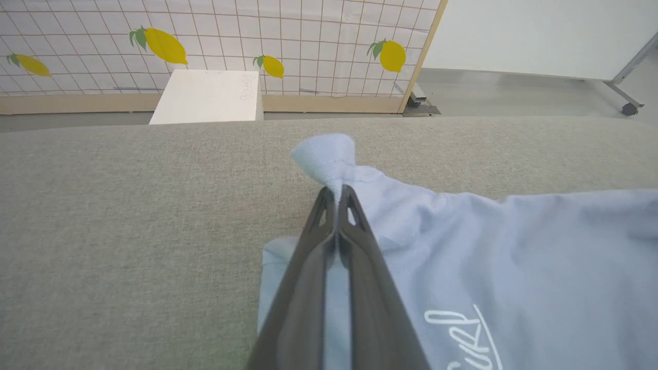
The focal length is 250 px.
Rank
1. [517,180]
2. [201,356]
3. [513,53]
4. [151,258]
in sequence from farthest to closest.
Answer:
1. [513,53]
2. [517,180]
3. [151,258]
4. [201,356]

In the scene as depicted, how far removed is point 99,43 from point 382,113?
0.806 metres

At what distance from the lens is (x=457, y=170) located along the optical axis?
0.232 metres

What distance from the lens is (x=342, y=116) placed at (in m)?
0.848

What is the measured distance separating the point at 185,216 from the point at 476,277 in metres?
0.200

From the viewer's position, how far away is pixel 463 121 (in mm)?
303

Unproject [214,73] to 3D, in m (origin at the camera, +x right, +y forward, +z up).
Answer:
(-0.301, 0.665, 0.273)

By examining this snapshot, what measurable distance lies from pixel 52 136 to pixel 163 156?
0.116 m

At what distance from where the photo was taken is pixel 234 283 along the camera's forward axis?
0.481ft

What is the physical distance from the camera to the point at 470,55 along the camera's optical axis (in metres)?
0.926

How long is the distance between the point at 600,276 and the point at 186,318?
0.911 ft

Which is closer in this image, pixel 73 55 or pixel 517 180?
pixel 517 180

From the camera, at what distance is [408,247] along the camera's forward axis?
168 mm

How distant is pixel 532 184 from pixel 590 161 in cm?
11.4

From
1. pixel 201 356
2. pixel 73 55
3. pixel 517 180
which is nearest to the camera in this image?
pixel 201 356

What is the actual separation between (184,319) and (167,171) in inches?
4.57

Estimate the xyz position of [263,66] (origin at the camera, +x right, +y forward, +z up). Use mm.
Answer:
(-174, 682, 300)

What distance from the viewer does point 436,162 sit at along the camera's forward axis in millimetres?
236

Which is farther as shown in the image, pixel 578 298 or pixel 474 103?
pixel 474 103

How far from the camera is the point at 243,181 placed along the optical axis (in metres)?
0.198

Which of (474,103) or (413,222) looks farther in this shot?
(474,103)

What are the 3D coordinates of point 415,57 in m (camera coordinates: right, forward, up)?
(0.256, 0.726, 0.345)

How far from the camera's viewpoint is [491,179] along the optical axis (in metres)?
0.228
